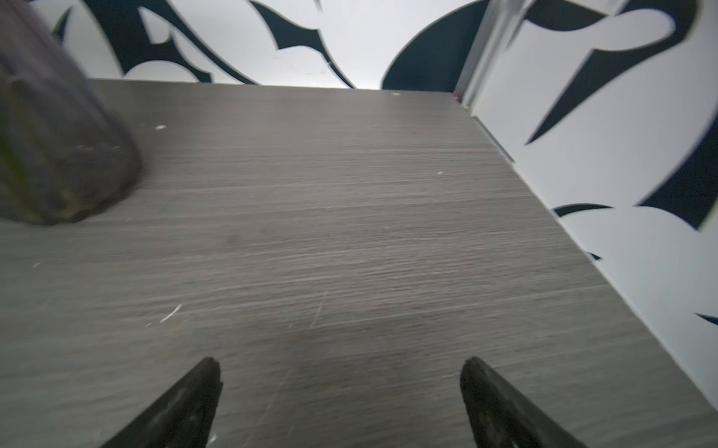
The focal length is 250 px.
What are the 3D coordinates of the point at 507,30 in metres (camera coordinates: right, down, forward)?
(0.234, -0.270, 0.367)

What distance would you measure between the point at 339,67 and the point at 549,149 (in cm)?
31.9

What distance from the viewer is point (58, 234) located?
0.604 ft

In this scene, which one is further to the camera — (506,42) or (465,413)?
(506,42)

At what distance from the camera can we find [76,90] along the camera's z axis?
16.7cm

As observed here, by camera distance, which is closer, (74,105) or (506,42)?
(74,105)

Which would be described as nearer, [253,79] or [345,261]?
[345,261]

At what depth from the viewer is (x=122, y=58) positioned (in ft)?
1.090

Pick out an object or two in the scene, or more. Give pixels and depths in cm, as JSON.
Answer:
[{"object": "dark vase", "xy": [58, 148], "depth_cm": 16.1}]

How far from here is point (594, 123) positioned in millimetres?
287

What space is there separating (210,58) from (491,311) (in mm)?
442

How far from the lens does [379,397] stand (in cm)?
14.3

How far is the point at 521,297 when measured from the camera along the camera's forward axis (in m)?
0.196

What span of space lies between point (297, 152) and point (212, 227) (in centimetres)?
12.2

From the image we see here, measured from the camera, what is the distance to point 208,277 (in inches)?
6.92

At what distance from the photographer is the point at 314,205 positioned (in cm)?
23.1

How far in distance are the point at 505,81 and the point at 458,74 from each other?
0.072m

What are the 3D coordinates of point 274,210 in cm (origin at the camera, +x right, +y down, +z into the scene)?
(-6.6, -1.3, 22.2)
